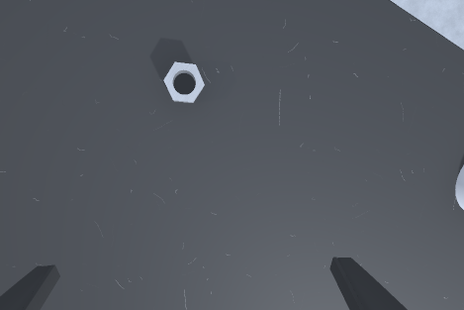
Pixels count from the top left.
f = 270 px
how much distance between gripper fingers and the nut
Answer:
approximately 19 cm
